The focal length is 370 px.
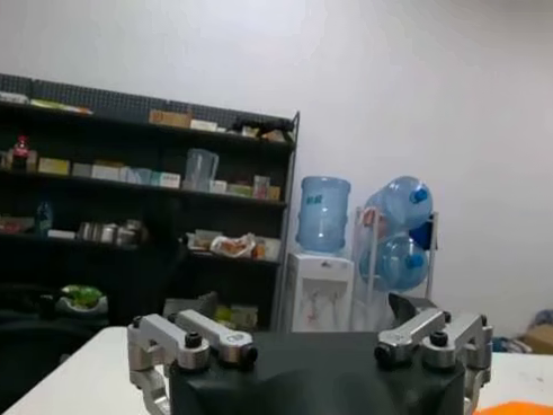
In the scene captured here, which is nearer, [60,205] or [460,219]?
[60,205]

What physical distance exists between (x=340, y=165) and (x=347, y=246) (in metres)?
0.49

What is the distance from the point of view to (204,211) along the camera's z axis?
210.5cm

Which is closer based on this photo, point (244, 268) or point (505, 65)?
point (244, 268)

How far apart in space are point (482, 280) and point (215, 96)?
2.00m

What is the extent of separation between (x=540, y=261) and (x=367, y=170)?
1.31 metres

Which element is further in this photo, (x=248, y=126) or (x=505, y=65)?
(x=505, y=65)

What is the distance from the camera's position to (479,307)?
2.31 m

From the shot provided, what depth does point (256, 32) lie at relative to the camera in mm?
2205

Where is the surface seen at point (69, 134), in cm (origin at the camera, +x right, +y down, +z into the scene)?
(-112.6, -39.3, 203.2)

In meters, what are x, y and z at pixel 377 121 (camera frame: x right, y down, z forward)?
(0.623, -0.528, 2.278)

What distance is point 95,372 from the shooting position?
0.54 metres

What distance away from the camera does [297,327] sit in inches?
70.74

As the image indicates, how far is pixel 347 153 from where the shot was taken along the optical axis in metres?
2.25

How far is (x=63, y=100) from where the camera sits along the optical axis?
204.4 cm

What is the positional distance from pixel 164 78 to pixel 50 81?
611mm

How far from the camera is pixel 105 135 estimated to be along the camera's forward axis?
80.94 inches
